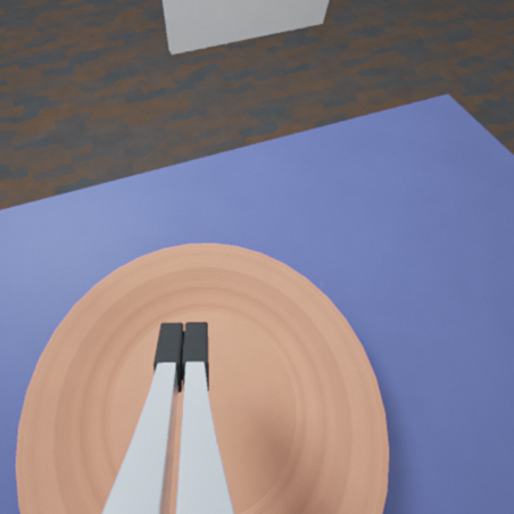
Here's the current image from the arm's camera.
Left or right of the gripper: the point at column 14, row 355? Left
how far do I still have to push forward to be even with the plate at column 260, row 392 About 0.7 inches
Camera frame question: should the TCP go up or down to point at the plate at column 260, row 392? Down
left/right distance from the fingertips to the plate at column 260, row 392 Right by 1.7 inches
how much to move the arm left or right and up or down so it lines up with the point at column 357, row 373 Right by 3.7 inches, down by 1.7 inches
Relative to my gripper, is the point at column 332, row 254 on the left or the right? Right
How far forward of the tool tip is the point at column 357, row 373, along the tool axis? About 0.5 inches
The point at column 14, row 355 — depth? About 7.9 inches
